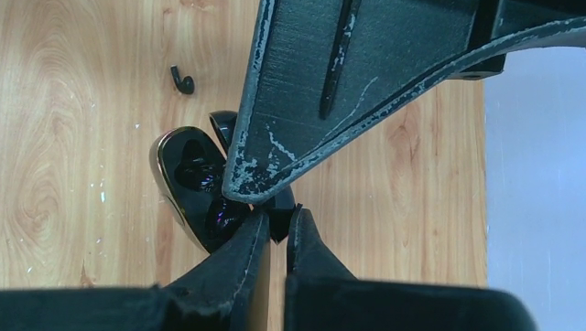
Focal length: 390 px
### In this picture, how far from the camera is the point at [394, 211]? Measure in millimeters.
Looks like 484 mm.

### distance from camera to the point at [523, 133]? Measure in millimeters.
It's 520 mm away.

### Along the viewing direction, how far away is the point at [510, 10]? Measure in millimeters.
The camera is 108 mm from the point at [510, 10].

### Looking from the camera, how much further away is the point at [358, 173] than the point at [56, 51]? Measure in millimeters.
Approximately 129 mm.

### distance from camera to the point at [416, 142]? Measure in millimeters.
About 508 mm from the camera.

### Roughly how far is the point at [416, 142] from the point at [56, 51] in the actual scene? Measure in millimeters.
Just about 407 mm.

